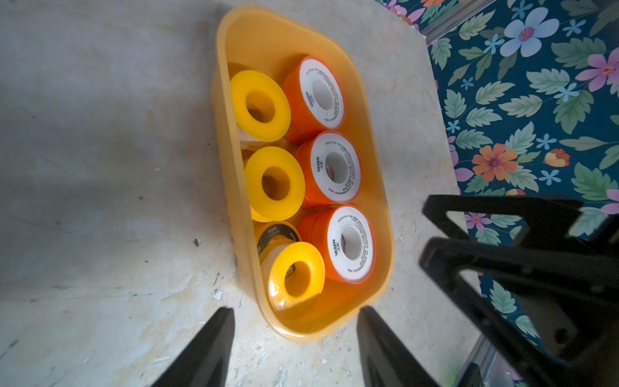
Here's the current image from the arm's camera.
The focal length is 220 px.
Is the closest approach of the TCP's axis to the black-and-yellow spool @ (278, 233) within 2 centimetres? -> No
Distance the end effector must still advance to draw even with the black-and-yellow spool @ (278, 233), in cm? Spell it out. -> Nine centimetres
